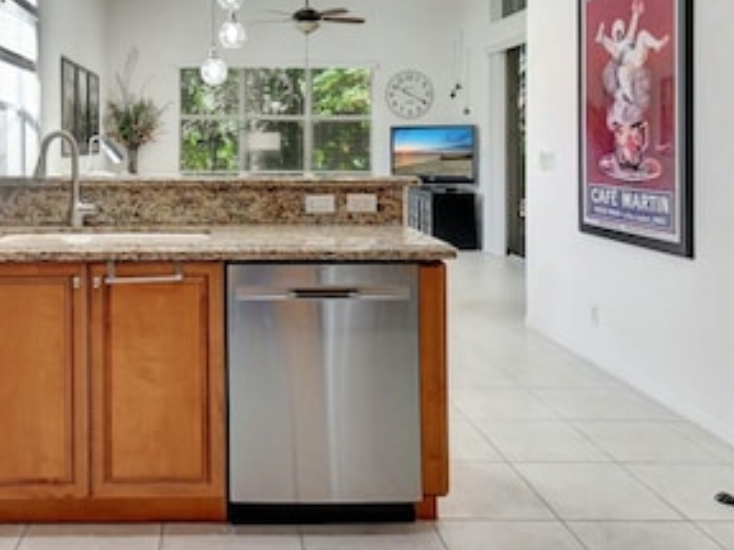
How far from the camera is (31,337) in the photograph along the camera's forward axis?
261 cm

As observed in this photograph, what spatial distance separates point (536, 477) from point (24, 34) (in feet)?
15.4

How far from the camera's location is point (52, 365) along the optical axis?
2.63 meters

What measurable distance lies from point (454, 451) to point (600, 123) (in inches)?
78.8

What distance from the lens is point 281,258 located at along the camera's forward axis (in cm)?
266

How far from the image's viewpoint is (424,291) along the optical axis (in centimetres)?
276

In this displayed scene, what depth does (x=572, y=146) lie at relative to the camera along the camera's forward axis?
5.08m

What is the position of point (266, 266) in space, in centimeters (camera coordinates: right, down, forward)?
(-32, -3, 267)

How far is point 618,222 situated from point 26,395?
3055 mm

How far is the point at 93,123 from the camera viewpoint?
8.52m

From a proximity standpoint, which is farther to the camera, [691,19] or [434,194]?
[434,194]

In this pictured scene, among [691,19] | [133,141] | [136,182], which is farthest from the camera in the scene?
[133,141]

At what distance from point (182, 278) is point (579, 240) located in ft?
9.75

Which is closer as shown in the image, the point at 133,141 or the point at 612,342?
the point at 612,342

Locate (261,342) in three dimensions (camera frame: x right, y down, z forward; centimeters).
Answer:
(-33, 21, 270)

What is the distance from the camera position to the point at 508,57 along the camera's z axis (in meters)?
9.19

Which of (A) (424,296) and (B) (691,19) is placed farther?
(B) (691,19)

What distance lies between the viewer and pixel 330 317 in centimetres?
271

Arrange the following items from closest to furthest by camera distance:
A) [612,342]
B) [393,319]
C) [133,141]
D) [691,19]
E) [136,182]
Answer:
1. [393,319]
2. [136,182]
3. [691,19]
4. [612,342]
5. [133,141]

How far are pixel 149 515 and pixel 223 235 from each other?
945 mm

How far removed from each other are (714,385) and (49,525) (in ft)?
8.80

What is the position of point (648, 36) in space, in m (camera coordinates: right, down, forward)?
(1.30, -1.12, 4.14)

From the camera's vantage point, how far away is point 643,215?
4281 millimetres
